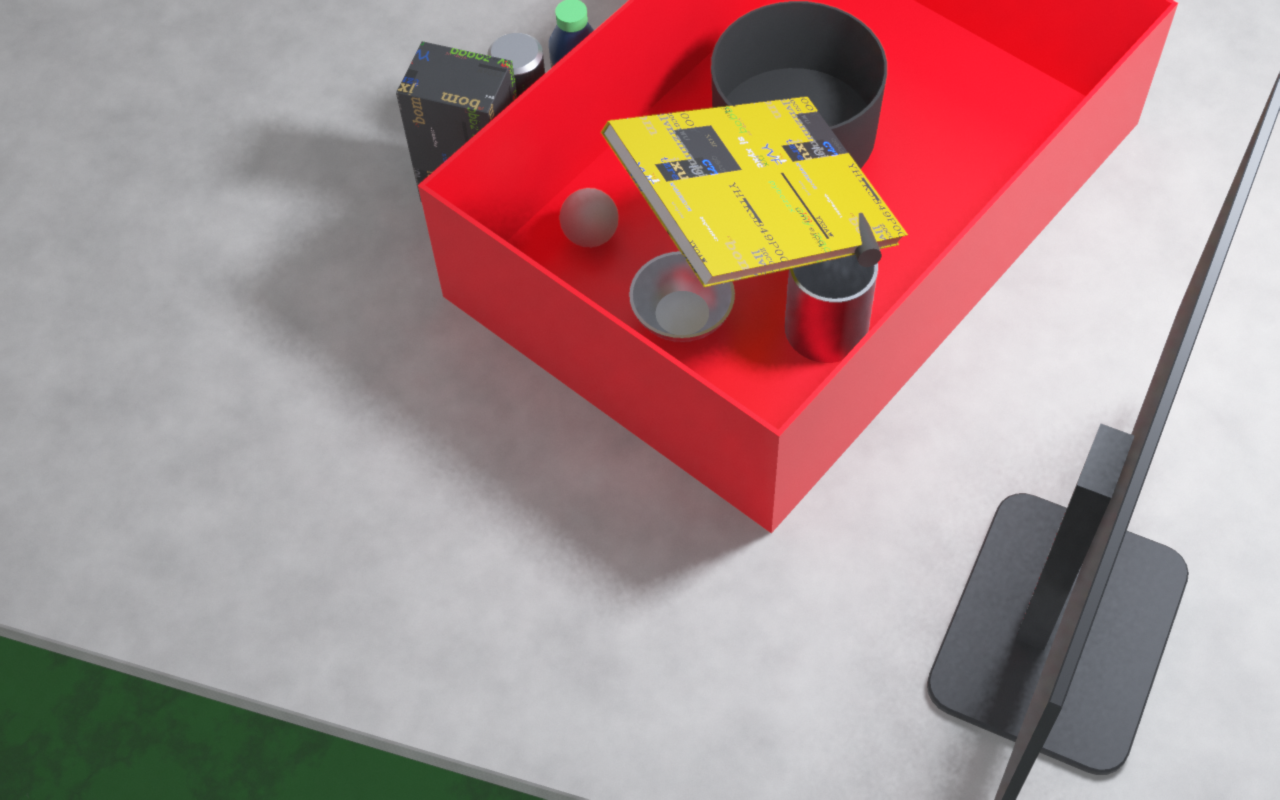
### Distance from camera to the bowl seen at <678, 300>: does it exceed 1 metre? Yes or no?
Yes

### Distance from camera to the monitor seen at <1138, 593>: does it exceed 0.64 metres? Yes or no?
Yes

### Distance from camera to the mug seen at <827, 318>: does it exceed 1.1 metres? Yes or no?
Yes

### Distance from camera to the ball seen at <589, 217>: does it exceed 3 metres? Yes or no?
No

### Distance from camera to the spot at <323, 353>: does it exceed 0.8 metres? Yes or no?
Yes

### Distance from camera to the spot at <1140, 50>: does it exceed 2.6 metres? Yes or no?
No

